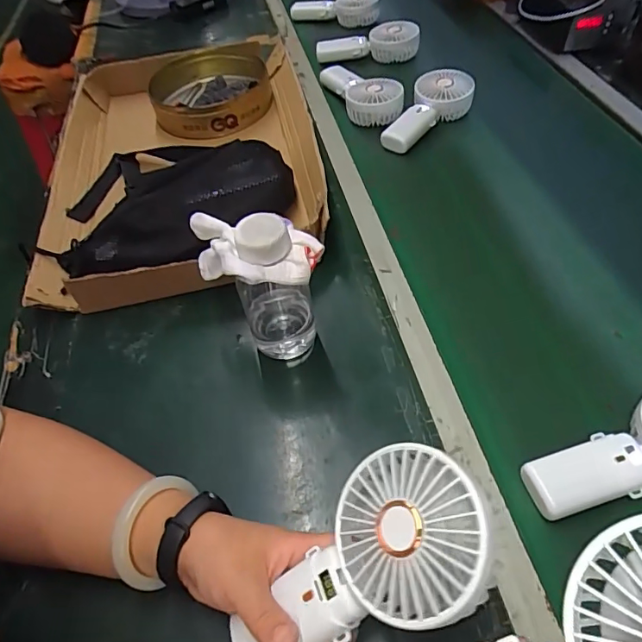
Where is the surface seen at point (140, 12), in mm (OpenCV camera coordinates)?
(-364, -621, 969)

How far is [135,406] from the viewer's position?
0.454 m

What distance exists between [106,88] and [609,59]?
0.858m

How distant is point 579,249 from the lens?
23.14 inches

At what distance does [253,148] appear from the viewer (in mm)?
609

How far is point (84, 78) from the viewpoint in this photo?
0.744m

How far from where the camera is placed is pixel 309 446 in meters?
0.429

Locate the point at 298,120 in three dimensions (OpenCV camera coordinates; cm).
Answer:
(-3.3, -30.4, 73.2)

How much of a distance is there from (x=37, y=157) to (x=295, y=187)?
3.684 feet

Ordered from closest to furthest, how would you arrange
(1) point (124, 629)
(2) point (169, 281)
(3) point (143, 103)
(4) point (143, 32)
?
(1) point (124, 629)
(2) point (169, 281)
(3) point (143, 103)
(4) point (143, 32)

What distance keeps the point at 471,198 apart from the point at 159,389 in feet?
1.607

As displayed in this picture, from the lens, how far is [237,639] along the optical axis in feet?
0.970

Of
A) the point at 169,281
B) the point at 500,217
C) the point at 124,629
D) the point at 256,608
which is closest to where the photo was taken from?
the point at 256,608

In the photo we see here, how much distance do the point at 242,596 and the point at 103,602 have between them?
0.161 meters

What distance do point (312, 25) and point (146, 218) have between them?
68.1cm

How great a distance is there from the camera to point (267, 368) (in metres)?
0.479

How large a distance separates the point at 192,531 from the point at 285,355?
196 millimetres

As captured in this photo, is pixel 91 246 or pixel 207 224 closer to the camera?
pixel 207 224

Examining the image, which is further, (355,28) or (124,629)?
(355,28)

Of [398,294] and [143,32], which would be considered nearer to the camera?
[398,294]

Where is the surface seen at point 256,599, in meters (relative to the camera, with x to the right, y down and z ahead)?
(-0.037, 0.161, 0.280)

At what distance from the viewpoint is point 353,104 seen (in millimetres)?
715

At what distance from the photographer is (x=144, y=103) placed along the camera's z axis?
0.814m
